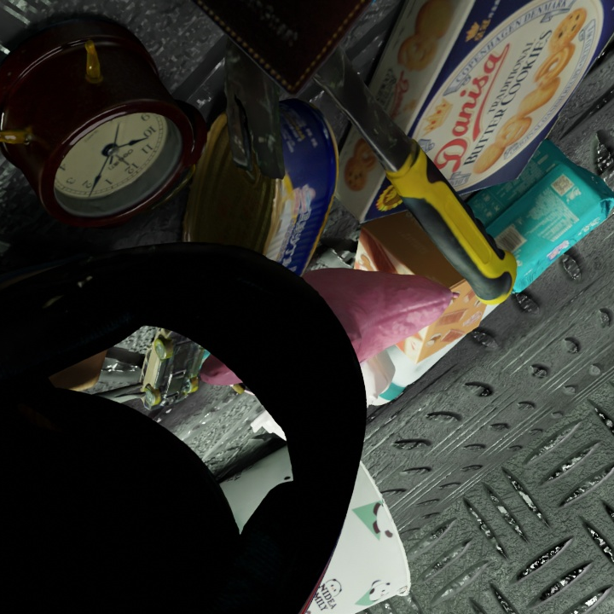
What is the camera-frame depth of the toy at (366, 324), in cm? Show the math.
Opposite edges: (206, 360), (438, 317)
Real size parallel to the image plane: about 16.7 cm
Size in the image = sqrt((438 - 206)^2 + (360 - 317)^2) = 236 px
Focal length: about 780 px
Depth = focal length * real size / size in the image = 780 * 16.7 / 236 = 55.2 cm
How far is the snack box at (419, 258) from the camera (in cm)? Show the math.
Opposite edges: (361, 227), (454, 341)
Real size parallel to the image plane: about 12.5 cm
Size in the image = sqrt((454 - 361)^2 + (341 - 227)^2) = 147 px
Depth = focal length * real size / size in the image = 780 * 12.5 / 147 = 66.3 cm
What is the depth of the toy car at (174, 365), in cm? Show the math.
Opposite edges: (176, 333), (151, 410)
Real size parallel to the image plane: about 6.2 cm
Size in the image = sqrt((176 - 151)^2 + (410 - 333)^2) = 81 px
Depth = focal length * real size / size in the image = 780 * 6.2 / 81 = 59.7 cm
